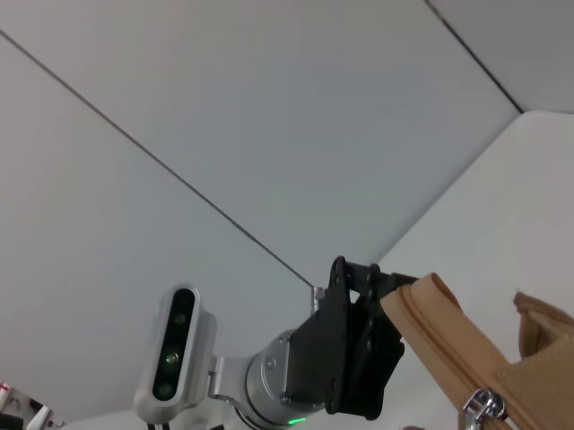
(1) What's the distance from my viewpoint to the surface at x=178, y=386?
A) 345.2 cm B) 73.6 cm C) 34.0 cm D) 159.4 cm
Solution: C) 34.0 cm
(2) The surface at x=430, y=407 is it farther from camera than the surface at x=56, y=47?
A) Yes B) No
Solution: B) No
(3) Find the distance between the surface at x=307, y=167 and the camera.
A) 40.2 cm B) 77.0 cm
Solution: B) 77.0 cm
